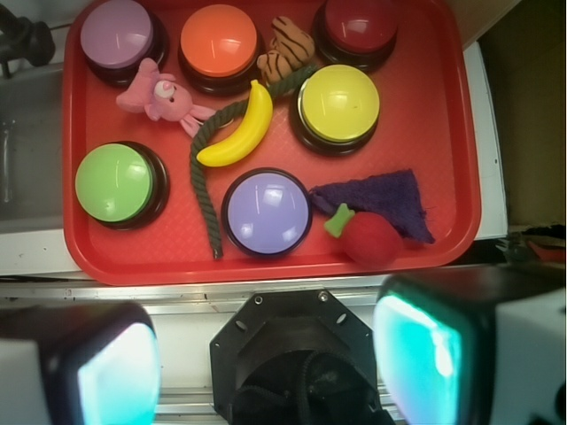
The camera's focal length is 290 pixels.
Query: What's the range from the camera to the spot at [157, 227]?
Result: 28.5 centimeters
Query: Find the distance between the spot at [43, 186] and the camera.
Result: 29.2 centimeters
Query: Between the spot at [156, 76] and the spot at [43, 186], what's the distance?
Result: 16.7 centimeters
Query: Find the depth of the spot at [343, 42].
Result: 26.6 centimeters
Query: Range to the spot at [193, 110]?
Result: 28.0 centimeters
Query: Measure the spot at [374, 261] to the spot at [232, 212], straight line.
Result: 13.1 centimeters
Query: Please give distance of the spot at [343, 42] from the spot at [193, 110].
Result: 15.6 centimeters
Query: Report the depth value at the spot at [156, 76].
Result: 26.1 centimeters
